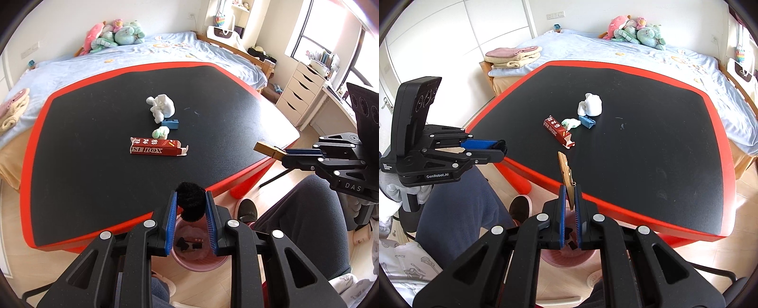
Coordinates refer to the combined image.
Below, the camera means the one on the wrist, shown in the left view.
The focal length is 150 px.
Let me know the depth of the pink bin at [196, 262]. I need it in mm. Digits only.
458
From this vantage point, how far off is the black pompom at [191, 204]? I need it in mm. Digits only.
110
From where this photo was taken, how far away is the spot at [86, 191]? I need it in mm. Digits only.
171
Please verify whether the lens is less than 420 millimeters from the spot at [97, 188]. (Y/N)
Y
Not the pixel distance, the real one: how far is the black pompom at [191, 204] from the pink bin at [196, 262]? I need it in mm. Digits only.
496
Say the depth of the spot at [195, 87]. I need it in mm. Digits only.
380
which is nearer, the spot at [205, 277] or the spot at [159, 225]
spot at [159, 225]
